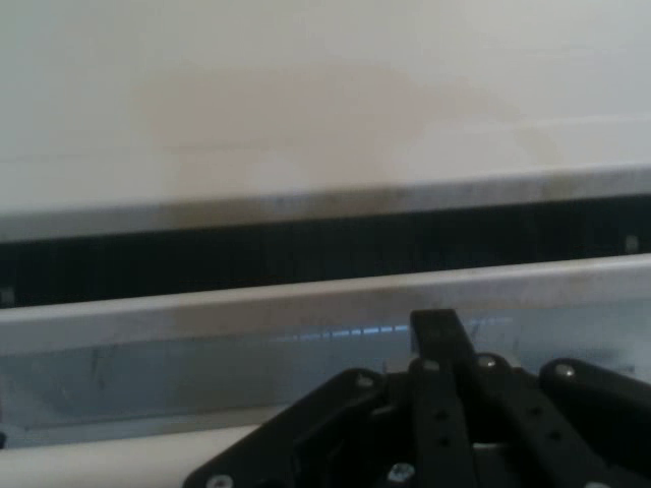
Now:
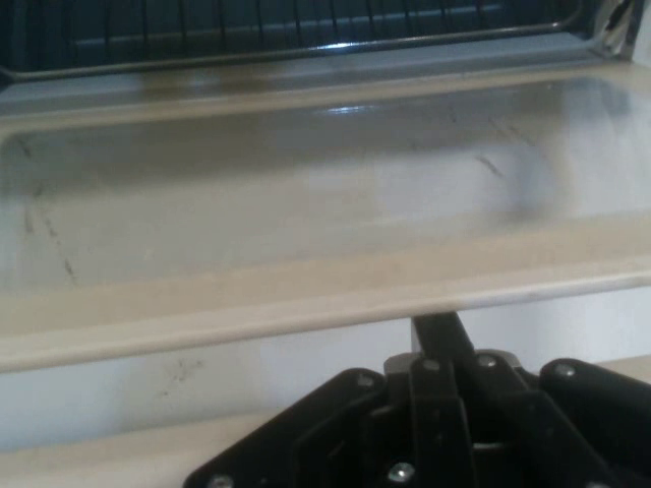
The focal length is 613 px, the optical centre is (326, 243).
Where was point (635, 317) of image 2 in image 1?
out of view
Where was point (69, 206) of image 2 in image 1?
out of view
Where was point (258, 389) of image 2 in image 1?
out of view
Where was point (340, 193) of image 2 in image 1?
out of view
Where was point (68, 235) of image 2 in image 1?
out of view
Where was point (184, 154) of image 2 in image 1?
hidden
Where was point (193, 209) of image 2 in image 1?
out of view
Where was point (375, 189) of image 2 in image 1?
out of view
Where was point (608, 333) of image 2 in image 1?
out of view
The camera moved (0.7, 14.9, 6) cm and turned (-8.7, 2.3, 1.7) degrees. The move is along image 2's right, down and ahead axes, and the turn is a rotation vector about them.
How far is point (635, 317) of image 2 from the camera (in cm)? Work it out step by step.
Same point in image 1: out of view, so can't triangulate
Depth ~ 36.6 cm
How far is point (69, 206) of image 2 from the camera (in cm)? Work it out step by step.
Same point in image 1: out of view, so can't triangulate
Depth ~ 37.9 cm
